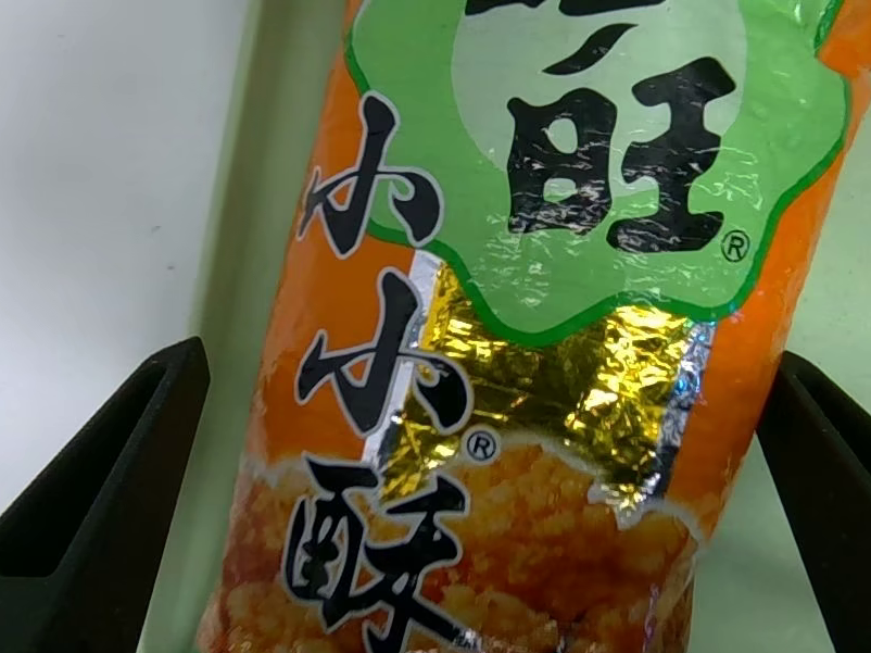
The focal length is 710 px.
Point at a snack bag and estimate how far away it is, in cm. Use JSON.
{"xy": [581, 148], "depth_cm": 9.4}
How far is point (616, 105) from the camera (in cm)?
9.3
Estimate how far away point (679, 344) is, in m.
0.10
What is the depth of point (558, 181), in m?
0.10
